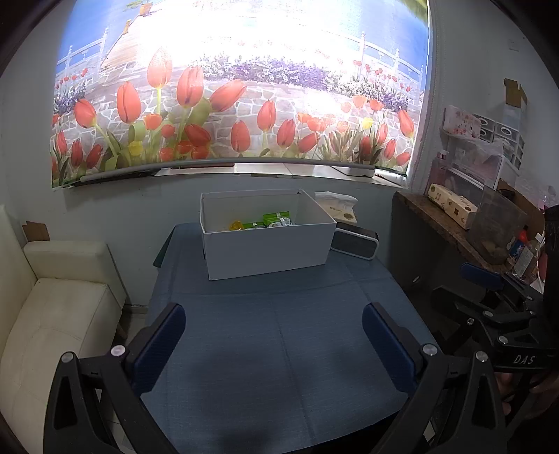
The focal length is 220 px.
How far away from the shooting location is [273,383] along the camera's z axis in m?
0.27

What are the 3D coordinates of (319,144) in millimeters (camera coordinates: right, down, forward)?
(149, -330, 669)

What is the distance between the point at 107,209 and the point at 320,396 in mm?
871

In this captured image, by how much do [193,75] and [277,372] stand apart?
2.377ft

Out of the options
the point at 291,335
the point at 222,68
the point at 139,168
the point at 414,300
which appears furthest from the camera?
the point at 414,300

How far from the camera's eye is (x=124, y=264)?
0.77 meters

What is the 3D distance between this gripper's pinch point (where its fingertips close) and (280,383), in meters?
0.23

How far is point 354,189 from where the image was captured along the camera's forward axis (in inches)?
30.47

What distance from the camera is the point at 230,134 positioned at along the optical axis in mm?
577

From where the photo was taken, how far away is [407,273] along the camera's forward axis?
115.3cm

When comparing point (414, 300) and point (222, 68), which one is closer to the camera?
point (222, 68)

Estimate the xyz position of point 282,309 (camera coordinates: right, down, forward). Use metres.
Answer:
(0.013, 0.132, 0.400)

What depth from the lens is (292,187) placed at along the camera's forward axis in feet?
2.40

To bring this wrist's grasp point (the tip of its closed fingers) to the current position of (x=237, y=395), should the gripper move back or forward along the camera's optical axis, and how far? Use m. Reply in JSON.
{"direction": "forward", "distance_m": 0.120}

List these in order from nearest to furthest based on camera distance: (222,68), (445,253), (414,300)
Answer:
(222,68), (445,253), (414,300)

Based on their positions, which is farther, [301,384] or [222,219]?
[222,219]

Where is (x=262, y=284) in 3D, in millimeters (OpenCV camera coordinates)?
(-28, 91, 452)

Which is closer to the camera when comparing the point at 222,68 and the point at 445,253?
the point at 222,68

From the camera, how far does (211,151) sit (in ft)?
1.94

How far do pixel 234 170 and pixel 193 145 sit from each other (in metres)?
0.17

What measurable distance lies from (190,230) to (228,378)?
0.44 m

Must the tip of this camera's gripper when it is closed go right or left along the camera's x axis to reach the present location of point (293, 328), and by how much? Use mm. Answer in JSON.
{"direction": "right", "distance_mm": 32}

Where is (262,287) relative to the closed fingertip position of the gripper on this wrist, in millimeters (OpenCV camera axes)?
(-29, 62, 315)

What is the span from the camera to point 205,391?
24.8 centimetres

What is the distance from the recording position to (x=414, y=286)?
4.169 ft

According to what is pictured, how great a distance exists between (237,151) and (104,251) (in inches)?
26.11

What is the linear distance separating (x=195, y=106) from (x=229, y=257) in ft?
1.47
